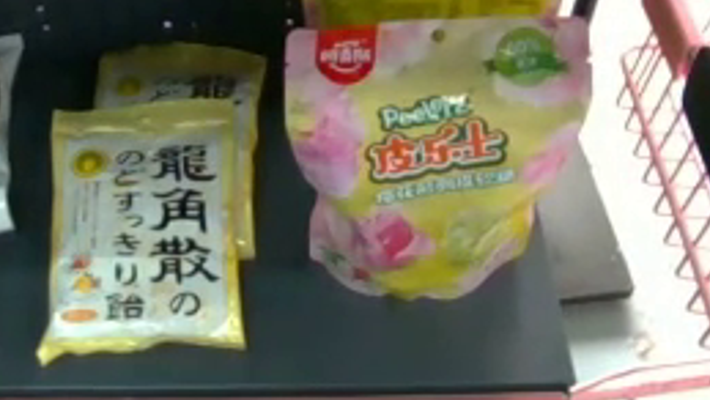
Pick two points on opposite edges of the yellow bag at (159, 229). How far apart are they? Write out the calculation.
Physical size: about 12.5 cm
Edge pixels: (53, 234), (231, 227)
Size in the image = sqrt((231 - 53)^2 + (234 - 227)^2) = 178 px
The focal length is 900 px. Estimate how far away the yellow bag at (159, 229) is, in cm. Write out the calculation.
Distance = focal length * physical size / size in the image = 900 * 12.5 / 178 = 63.2 cm
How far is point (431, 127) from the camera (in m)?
0.530
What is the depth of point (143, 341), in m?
0.595
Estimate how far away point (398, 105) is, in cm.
52.4
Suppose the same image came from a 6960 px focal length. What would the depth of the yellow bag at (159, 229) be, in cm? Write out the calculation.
Distance = focal length * physical size / size in the image = 6960 * 12.5 / 178 = 488.8 cm
